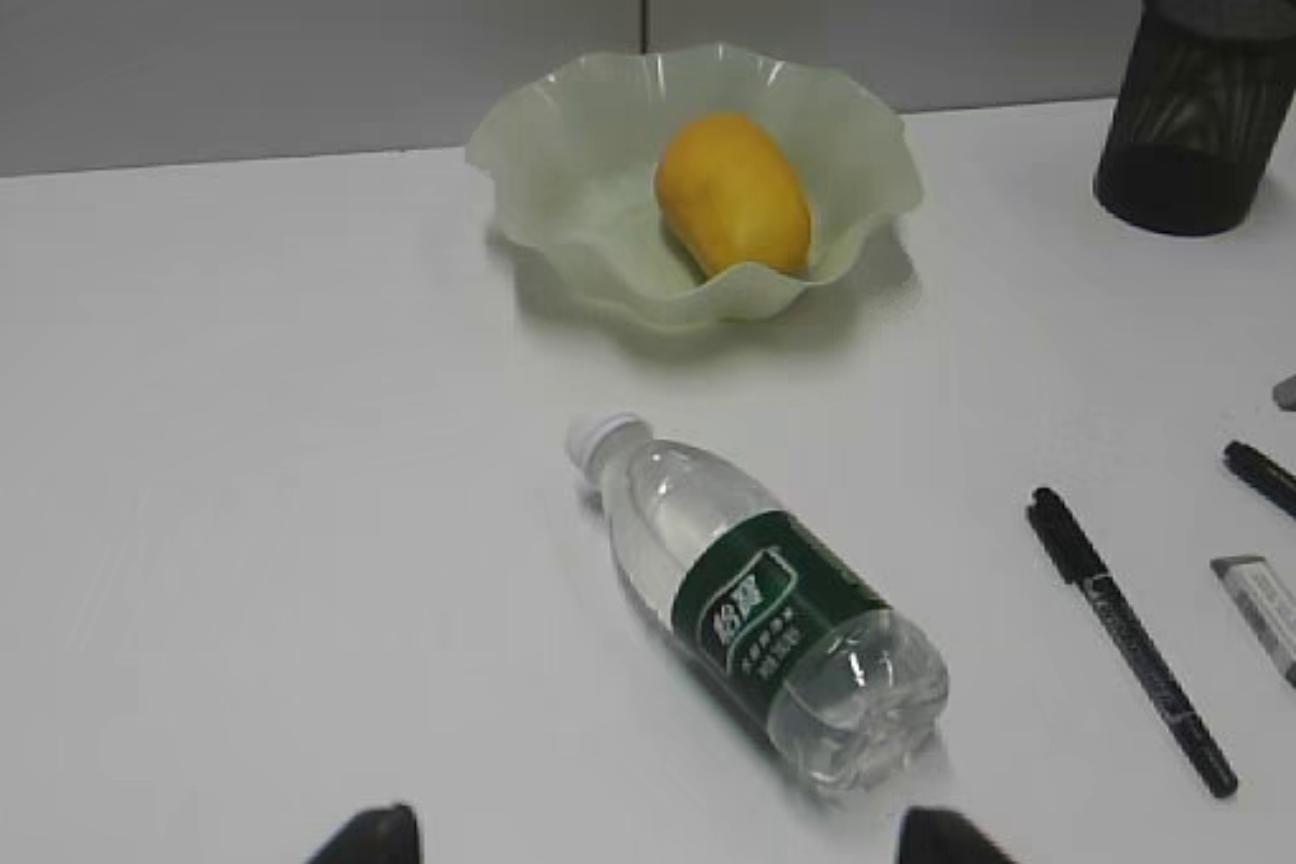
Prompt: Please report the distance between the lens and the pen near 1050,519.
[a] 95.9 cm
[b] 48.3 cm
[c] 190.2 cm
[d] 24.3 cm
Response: [b]

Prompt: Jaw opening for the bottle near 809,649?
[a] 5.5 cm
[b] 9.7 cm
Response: [a]

